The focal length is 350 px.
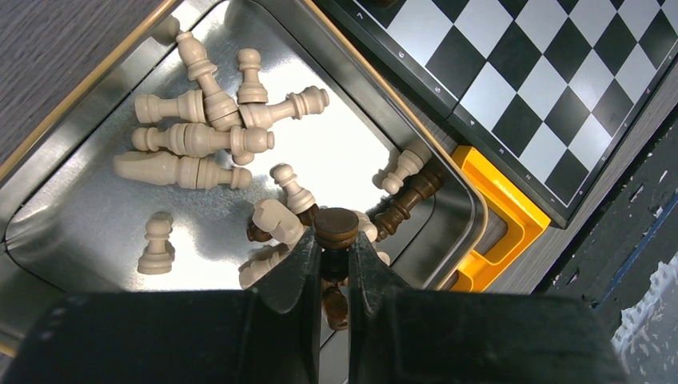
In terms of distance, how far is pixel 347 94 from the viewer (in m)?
0.207

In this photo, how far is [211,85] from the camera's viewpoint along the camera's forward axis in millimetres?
172

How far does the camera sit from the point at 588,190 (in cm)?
26.5

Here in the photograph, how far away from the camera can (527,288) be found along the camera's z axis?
11.27 inches

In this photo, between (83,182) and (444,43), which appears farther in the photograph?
(444,43)

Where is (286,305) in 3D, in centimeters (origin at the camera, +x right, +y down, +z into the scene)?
(-1.0, 2.2, 6.8)

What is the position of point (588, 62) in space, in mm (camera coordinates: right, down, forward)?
(177, -92, 243)

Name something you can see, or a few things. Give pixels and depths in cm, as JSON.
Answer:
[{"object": "brown chessman", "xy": [336, 226], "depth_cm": 11.7}]

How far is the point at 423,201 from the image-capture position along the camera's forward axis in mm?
234

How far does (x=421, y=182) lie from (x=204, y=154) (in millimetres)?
127

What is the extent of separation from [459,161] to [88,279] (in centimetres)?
23.0

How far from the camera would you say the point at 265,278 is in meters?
0.091

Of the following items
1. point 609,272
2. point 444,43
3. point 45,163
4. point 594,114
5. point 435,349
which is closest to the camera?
point 435,349

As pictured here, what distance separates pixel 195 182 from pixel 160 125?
0.117ft

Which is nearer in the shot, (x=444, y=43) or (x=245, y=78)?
(x=245, y=78)

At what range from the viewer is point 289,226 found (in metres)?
0.179

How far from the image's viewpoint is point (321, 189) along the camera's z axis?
21.4 centimetres

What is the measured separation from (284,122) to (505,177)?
0.158 meters
